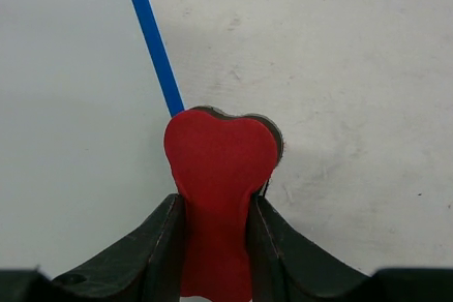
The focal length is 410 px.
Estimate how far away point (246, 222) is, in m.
0.135
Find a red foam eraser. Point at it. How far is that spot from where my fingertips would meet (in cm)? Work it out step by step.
Where the fingertips would meet: pixel (209, 199), depth: about 14.9 cm
Red foam eraser: pixel (222, 156), depth: about 13.4 cm
Ahead = object depth - fingertip depth = 13.4 - 14.9 = -1.5 cm
Right of the fingertips: about 0.5 cm
Down from the fingertips: about -1.6 cm
Total distance = sqrt(ahead^2 + right^2 + down^2) = sqrt((-1.5)^2 + 0.5^2 + (-1.6)^2) = 2.2 cm
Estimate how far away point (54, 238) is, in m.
0.234
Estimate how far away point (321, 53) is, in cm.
27.5
